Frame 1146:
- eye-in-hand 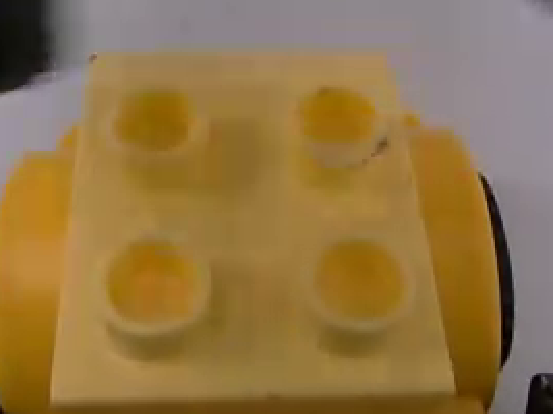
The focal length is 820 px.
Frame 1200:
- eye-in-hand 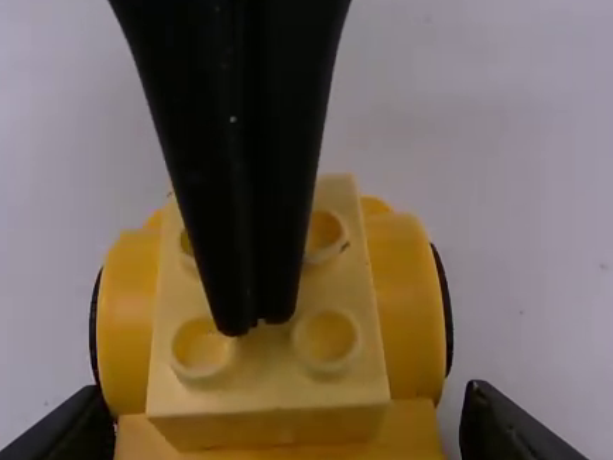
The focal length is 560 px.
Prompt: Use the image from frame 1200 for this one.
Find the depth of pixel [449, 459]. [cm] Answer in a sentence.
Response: The depth at pixel [449, 459] is 10.3 cm.

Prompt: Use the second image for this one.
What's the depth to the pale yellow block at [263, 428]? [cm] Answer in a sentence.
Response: The z-distance from the camera to the pale yellow block at [263, 428] is 7.4 cm.

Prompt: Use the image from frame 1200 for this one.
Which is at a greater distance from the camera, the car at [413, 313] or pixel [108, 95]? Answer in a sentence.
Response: Between the car at [413, 313] and pixel [108, 95], the object deeper in the scene is pixel [108, 95].

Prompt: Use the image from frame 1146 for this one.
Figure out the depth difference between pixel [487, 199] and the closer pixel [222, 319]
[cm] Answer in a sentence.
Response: The distance from the camera to pixel [487, 199] exceeds that to pixel [222, 319] by 2.4 cm.

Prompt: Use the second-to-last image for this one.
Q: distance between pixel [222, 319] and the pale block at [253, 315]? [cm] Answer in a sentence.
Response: Pixel [222, 319] and the pale block at [253, 315] sit about 0.3 cm from each other.

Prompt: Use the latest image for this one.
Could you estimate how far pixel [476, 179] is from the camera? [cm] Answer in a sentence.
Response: In camera coordinates, pixel [476, 179] has a depth of 13.9 cm.

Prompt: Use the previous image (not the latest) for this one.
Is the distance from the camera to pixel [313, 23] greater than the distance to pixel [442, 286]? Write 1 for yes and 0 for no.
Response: 1

